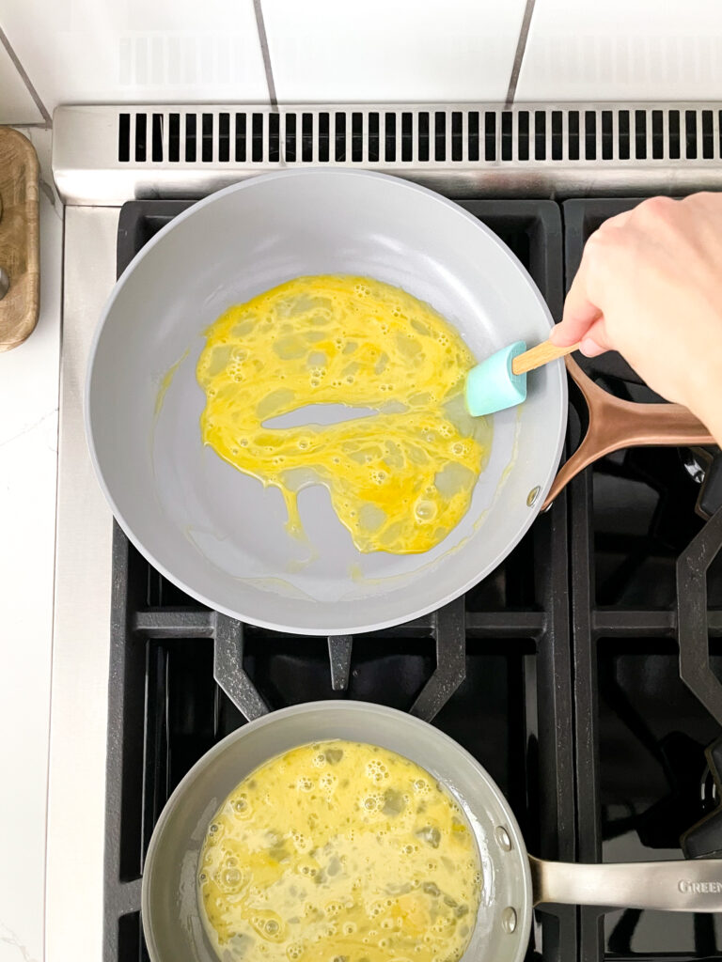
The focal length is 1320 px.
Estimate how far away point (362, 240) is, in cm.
87.2
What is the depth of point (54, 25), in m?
0.80
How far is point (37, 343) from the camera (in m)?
0.87
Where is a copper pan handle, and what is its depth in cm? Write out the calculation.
Pixel: (625, 428)
Opposite edges: (559, 469), (698, 418)
Size in pixels = √((698 − 559)² + (469 − 418)²) = 148 px
Physical size ≈ 9.0 cm
Depth = focal length × physical size / size in pixels = 1320 × 9.0 / 148 = 80.3 cm
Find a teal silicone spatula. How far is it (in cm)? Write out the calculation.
Pixel: (508, 375)
Opposite edges: (466, 404), (577, 345)
Size in pixels = √((577 − 466)² + (404 − 345)²) = 126 px
Physical size ≈ 7.7 cm
Depth = focal length × physical size / size in pixels = 1320 × 7.7 / 126 = 80.7 cm
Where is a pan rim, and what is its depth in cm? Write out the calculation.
Pixel: (318, 607)
Opposite edges: (272, 172), (368, 630)
Size in pixels = √((368 − 272)² + (630 − 172)²) = 468 px
Physical size ≈ 28.1 cm
Depth = focal length × physical size / size in pixels = 1320 × 28.1 / 468 = 79.3 cm
